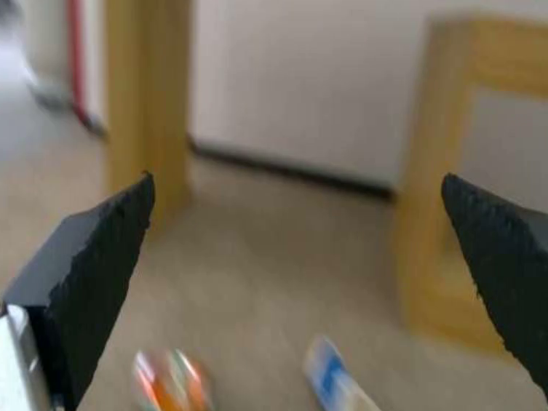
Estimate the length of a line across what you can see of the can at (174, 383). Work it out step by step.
Physical span ≈ 10.7 cm
Opposite edges: (135, 386), (209, 382)
Span in pixels = √((209 - 135)² + (386 - 382)²) = 74 px
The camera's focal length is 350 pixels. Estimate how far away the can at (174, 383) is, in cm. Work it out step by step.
Depth = focal length · physical span / span in pixels = 350 · 10.7 / 74 = 50.6 cm
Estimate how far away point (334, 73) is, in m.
1.212
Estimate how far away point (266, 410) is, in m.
0.540
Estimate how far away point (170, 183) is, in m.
1.019
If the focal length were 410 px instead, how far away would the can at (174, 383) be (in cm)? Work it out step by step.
Depth = focal length · physical span / span in pixels = 410 · 10.7 / 74 = 59.3 cm
